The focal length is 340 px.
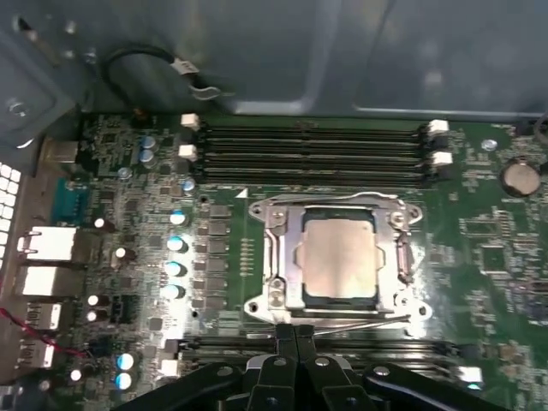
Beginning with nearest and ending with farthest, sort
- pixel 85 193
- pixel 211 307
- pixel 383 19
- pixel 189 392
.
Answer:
pixel 189 392
pixel 383 19
pixel 211 307
pixel 85 193

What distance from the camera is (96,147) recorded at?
213 millimetres

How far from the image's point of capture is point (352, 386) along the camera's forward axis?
0.313 ft

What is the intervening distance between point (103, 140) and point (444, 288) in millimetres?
225

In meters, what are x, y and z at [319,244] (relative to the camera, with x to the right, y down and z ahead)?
(0.027, 0.020, 0.191)

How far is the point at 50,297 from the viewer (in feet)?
0.552

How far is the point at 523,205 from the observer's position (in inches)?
8.09

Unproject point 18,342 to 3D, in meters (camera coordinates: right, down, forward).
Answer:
(-0.125, 0.066, 0.166)

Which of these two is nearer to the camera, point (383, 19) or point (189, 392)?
point (189, 392)

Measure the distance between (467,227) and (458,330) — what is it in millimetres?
60

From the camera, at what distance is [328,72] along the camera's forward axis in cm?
17.9

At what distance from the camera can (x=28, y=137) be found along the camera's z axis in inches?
6.35

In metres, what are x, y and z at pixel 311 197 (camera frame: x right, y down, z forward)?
(0.023, -0.007, 0.204)

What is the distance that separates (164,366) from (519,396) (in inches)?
7.31

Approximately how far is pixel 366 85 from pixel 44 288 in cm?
19.8

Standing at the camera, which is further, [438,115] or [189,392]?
[438,115]

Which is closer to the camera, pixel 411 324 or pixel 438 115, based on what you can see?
pixel 411 324

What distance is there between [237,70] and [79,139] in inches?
4.39

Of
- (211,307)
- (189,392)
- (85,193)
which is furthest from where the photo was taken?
(85,193)

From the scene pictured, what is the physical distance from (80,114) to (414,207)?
218mm

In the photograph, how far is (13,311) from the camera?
0.534ft

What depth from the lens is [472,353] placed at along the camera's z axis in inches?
6.57

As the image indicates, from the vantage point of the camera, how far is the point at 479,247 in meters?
0.199
